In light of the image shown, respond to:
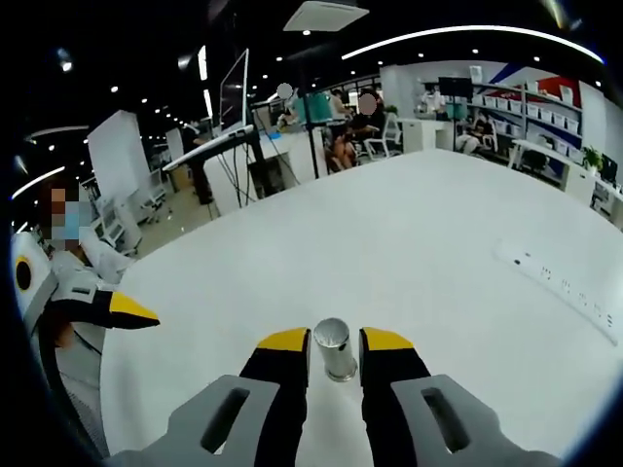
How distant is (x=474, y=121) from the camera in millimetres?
2787

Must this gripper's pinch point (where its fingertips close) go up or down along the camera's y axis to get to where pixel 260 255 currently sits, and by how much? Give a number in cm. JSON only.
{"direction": "up", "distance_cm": 3.6}

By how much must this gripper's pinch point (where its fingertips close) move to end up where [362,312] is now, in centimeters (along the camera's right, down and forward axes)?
(3.1, 0.9, 5.6)

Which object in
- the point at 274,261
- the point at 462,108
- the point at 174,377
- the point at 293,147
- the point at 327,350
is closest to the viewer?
the point at 327,350

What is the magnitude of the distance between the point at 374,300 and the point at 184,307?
0.23 metres

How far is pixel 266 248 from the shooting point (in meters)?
0.29

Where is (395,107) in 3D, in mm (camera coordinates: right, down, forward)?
(1381, -2528, 3278)

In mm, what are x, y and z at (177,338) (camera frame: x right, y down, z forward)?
(-167, 115, 169)

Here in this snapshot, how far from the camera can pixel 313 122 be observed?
148.9 cm

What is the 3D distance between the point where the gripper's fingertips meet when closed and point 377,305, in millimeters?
76

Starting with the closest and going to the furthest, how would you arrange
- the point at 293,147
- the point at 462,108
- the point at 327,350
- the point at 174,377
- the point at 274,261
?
the point at 327,350, the point at 174,377, the point at 274,261, the point at 293,147, the point at 462,108

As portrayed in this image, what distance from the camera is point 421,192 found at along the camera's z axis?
0.38 meters

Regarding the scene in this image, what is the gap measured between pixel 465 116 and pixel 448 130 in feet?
1.97

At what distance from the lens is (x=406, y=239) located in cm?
26.3

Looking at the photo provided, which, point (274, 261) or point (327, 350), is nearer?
point (327, 350)

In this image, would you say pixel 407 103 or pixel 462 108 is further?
pixel 407 103

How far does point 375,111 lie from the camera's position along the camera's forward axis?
6.439 feet

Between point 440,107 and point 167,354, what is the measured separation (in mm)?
4630

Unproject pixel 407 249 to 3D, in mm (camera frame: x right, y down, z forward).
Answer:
(105, 16, 247)

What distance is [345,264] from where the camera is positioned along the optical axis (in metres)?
0.24

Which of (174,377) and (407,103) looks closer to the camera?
(174,377)

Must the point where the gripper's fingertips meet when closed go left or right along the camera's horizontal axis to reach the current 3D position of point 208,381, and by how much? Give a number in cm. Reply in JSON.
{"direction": "left", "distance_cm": 10.8}

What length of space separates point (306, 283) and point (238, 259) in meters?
0.12

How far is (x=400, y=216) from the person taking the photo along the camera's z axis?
315 millimetres

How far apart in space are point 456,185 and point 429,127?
3067 millimetres

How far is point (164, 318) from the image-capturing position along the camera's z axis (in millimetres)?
192

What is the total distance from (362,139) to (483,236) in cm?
207.5
